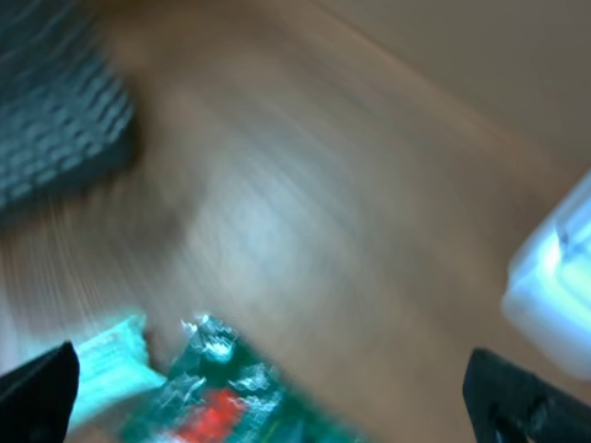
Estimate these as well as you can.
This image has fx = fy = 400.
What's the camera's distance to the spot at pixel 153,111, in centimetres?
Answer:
58.2 cm
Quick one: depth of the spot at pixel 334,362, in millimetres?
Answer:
373 mm
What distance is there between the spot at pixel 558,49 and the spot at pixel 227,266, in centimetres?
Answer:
38.7 cm
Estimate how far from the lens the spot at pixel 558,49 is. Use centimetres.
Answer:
38.3 cm
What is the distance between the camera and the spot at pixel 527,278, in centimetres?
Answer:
35.5 cm
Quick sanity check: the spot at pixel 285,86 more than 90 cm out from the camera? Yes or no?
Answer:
no
